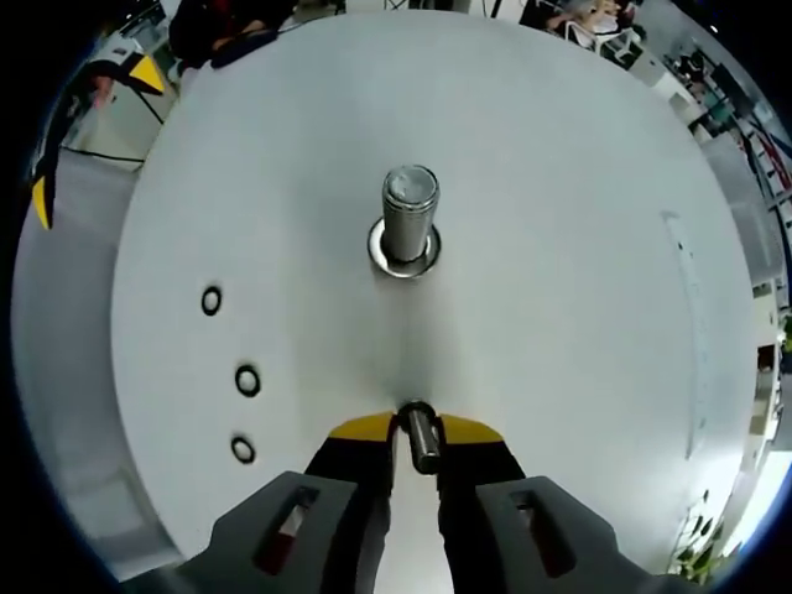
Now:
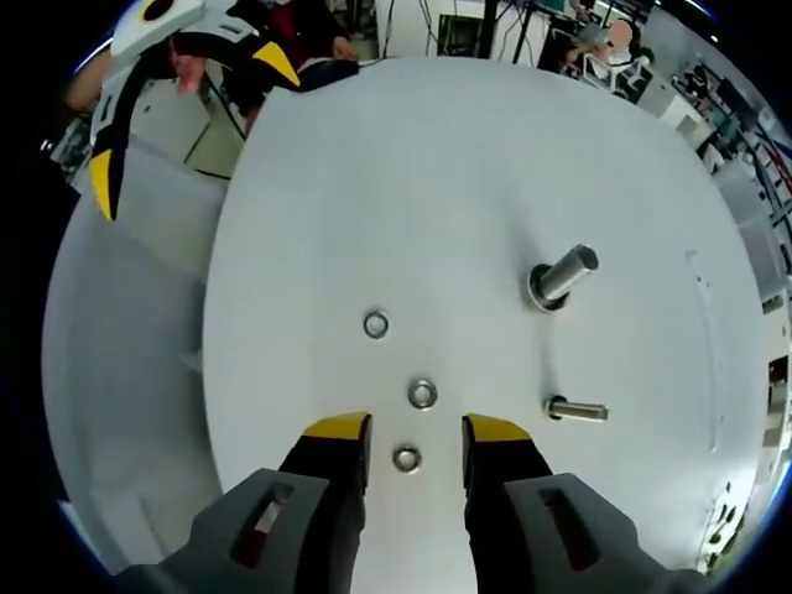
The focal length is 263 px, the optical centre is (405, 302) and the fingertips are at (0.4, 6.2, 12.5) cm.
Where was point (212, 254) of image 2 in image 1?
[119, 248]
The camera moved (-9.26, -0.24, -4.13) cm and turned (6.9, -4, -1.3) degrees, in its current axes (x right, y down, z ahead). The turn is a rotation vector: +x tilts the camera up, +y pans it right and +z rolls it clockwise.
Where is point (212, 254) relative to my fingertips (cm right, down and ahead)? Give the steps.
Same point in image 1: (119, 248)
Lens distortion: too large to triangulate
Depth: about 20.1 cm
Right of the camera: about -18.6 cm
Down from the camera: about -4.7 cm
From the fingertips = (right, down, depth) - fingertips = (-18.6, -4.7, 20.1) - (0.4, 6.2, 12.5) = (-19.0, -10.9, 7.6) cm
Between the fingers? no
